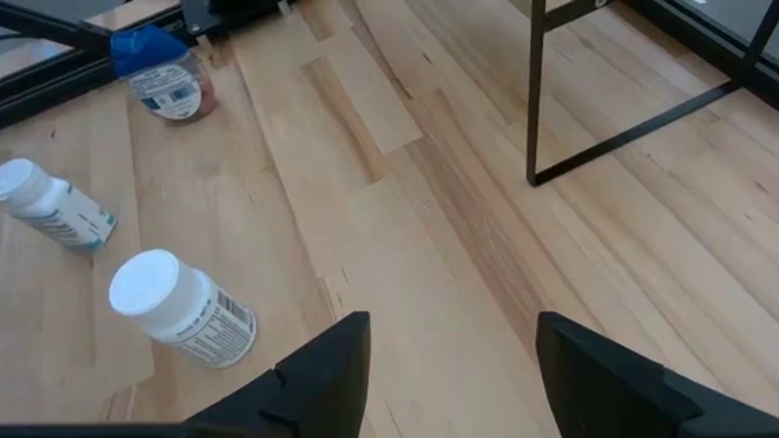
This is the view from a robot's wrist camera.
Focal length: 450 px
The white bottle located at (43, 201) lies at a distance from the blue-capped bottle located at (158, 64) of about 16.0cm.
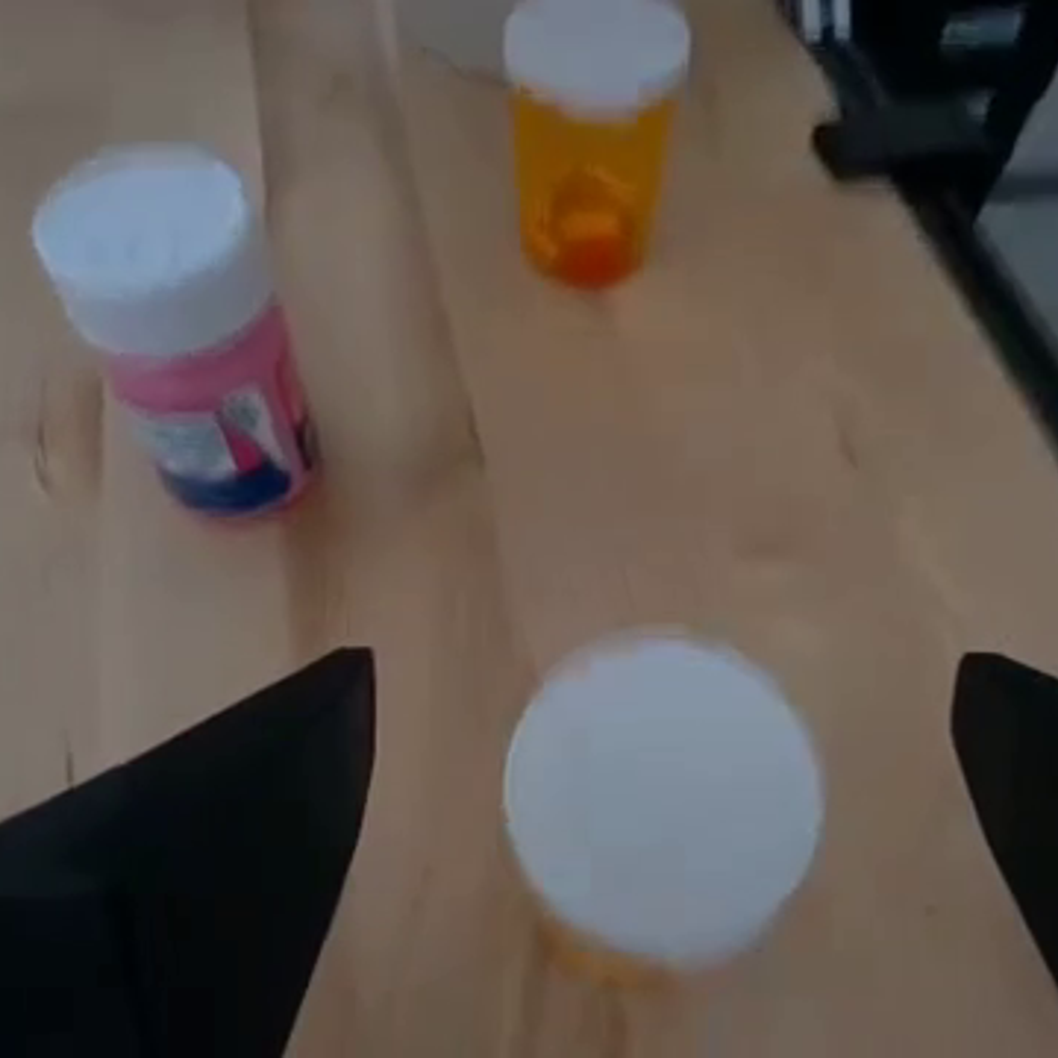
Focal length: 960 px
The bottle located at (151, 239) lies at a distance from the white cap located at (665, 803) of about 13.2cm.
